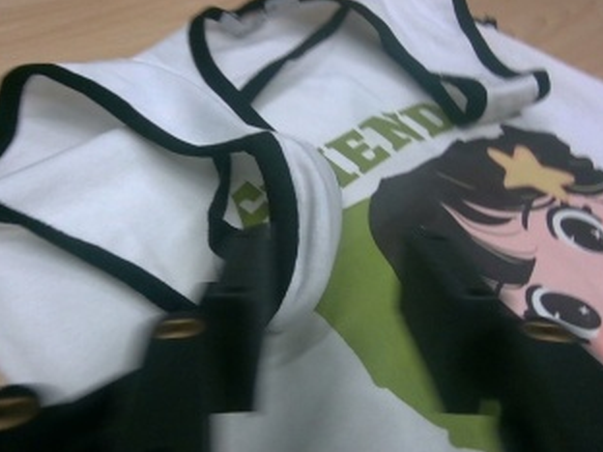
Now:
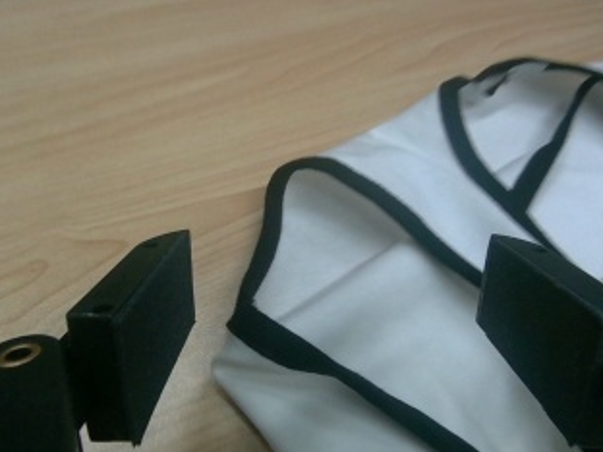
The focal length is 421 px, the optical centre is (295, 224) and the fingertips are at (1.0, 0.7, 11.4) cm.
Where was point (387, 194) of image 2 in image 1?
[99, 88]
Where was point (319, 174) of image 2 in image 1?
[42, 78]
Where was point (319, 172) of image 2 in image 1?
[41, 76]
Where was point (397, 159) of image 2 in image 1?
[128, 67]
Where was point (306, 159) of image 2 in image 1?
[29, 65]
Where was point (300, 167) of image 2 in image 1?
[27, 74]
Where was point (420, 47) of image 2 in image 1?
out of view
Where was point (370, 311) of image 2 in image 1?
[70, 179]
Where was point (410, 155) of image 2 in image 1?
[147, 66]
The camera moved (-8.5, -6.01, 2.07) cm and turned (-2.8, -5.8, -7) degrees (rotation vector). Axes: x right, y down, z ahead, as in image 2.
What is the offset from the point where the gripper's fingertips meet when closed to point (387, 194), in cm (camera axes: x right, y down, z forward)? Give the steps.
In image 1: (99, 88)
Lens distortion: small
Without the rotation = (99, 88) rotated by (2.8, 5.8, 7) degrees = (164, 51)
Parallax in x = 164 − 387 = -223 px
Pixels from centre = 164 − 295 = -131 px
Depth = (focal length × move right − pixels from centre × move ahead) / parallax = (421 × (-8.5) − (-131) × 2.07) / (-223) = (-3578.5 − (-271.17)) / (-223) = -3307.33 / (-223) = 14.8 cm
Right of the camera = (x − centre x) × depth / focal length = (387 − 295) × 14.8 / 421 = 3.2 cm
Down from the camera = (y − centre y) × depth / focal length = (194 − 224) × 14.8 / 421 = -1.1 cm
From the fingertips = (right, down, depth) − fingertips = (3.2, -1.1, 14.8) − (1.0, 0.7, 11.4) = (2.2, -1.8, 3.4) cm
Between the fingers? no
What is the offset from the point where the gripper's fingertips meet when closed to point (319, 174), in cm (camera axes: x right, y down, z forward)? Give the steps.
In image 1: (42, 78)
Lens distortion: small
Without the rotation = (42, 78) rotated by (2.8, 5.8, 7) degrees = (112, 36)
Parallax in x = 112 − 319 = -207 px
Pixels from centre = 112 − 295 = -183 px
Depth = (focal length × move right − pixels from centre × move ahead) / parallax = (421 × (-8.5) − (-183) × 2.07) / (-207) = (-3578.5 − (-378.81)) / (-207) = -3199.69 / (-207) = 15.5 cm
Right of the camera = (x − centre x) × depth / focal length = (319 − 295) × 15.5 / 421 = 0.9 cm
Down from the camera = (y − centre y) × depth / focal length = (174 − 224) × 15.5 / 421 = -1.8 cm
From the fingertips = (right, down, depth) − fingertips = (0.9, -1.8, 15.5) − (1.0, 0.7, 11.4) = (-0.1, -2.5, 4.1) cm
Between the fingers? no
